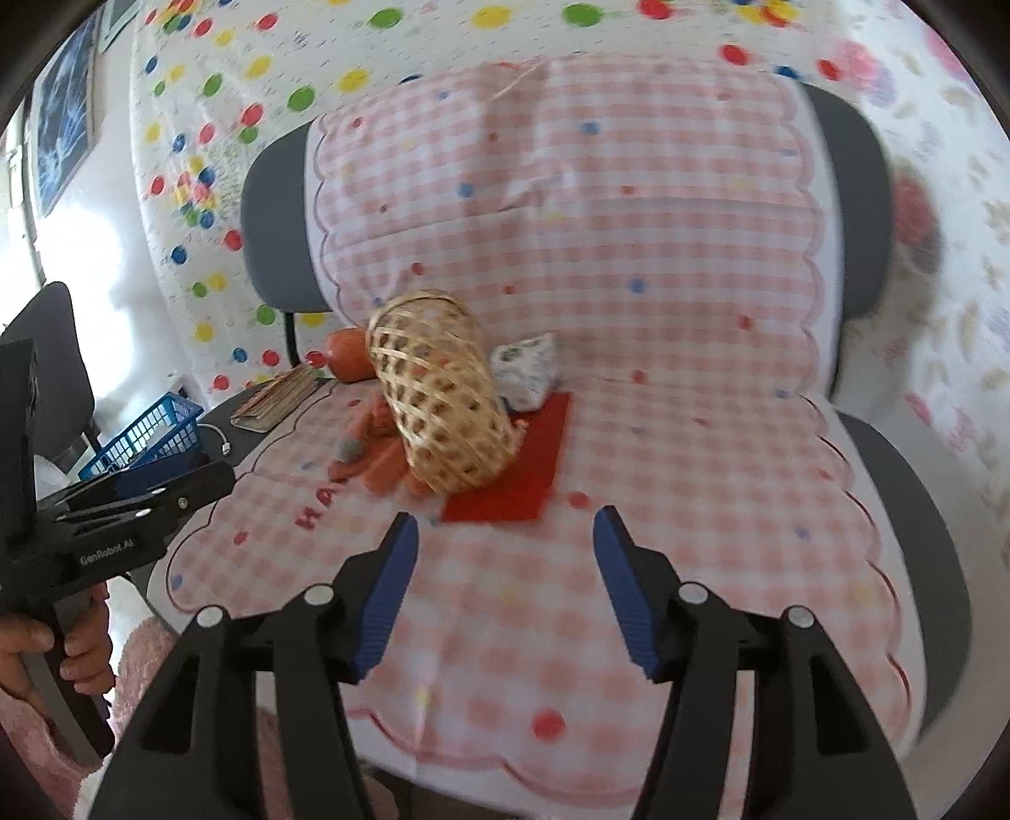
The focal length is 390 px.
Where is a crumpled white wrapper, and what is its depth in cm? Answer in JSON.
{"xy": [527, 373], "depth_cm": 31.6}
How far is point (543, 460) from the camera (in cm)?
26.9
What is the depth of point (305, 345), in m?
0.67
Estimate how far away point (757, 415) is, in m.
0.31
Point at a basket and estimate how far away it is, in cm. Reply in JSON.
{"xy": [441, 404], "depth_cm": 21.9}
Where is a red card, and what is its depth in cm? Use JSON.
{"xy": [517, 469], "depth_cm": 26.8}
